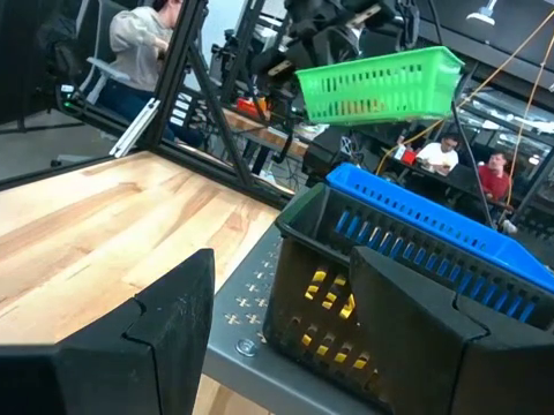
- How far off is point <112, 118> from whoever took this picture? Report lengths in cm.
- Point <112, 118> sits about 80.3 cm away.
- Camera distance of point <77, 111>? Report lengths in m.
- I'd say 0.788 m.
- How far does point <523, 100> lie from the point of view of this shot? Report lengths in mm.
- The depth is 4210 mm.
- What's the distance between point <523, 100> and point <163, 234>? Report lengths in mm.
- roughly 4828 mm
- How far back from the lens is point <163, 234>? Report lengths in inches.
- 19.1 in from the camera.
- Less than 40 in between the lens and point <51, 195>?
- yes
